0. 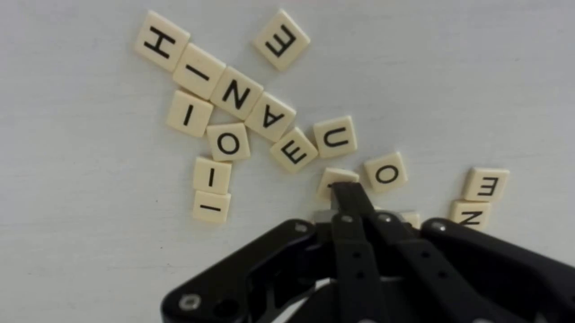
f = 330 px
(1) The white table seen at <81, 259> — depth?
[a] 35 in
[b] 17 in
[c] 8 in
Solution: c
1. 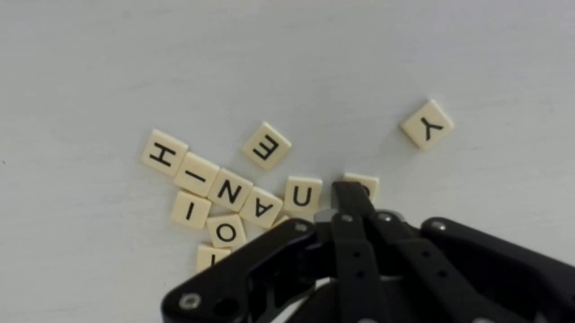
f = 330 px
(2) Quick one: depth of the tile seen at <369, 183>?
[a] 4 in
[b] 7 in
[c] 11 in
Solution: b
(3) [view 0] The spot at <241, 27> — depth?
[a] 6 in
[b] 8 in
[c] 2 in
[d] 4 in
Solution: a
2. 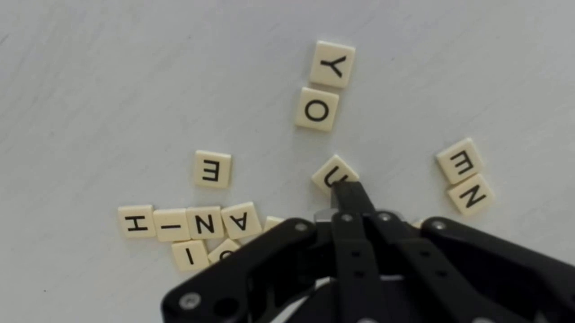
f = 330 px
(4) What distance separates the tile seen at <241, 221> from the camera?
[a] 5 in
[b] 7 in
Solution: b
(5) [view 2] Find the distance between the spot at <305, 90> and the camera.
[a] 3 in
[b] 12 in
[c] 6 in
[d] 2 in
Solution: c
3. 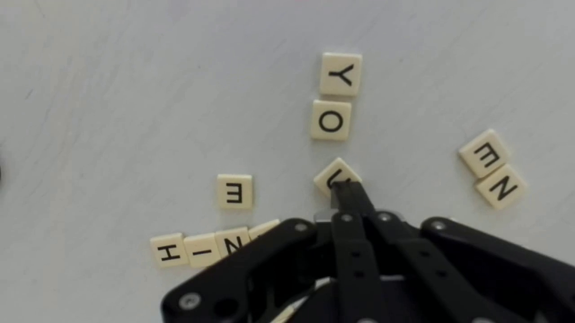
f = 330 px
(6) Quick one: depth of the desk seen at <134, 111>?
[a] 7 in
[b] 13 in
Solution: a
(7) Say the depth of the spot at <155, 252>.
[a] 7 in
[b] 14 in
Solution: a
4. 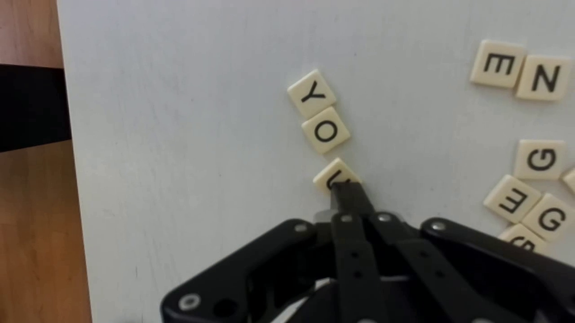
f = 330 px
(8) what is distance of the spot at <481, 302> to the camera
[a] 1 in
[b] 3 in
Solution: b
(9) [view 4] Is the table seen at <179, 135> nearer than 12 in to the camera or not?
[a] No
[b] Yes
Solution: b
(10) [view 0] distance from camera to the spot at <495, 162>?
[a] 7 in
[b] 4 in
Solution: a
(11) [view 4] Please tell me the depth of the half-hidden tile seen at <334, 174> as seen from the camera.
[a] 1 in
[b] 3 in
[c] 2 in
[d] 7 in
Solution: d
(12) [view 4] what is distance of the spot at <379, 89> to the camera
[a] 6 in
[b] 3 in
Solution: a
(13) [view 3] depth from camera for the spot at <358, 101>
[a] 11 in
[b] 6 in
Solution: b
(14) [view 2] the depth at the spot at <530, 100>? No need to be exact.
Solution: 6 in.
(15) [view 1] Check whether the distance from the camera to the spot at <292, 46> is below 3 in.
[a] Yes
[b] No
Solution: b
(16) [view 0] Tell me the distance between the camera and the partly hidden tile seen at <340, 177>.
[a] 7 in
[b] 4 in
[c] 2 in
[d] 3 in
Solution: a
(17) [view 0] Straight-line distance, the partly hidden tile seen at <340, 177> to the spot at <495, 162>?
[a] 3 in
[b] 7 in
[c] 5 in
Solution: a
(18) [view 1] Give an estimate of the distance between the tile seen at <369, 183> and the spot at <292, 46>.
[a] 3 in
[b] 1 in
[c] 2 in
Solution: a
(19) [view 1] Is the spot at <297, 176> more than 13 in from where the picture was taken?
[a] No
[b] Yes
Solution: a
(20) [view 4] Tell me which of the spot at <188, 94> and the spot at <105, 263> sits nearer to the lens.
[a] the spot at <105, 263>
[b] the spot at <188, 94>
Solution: b
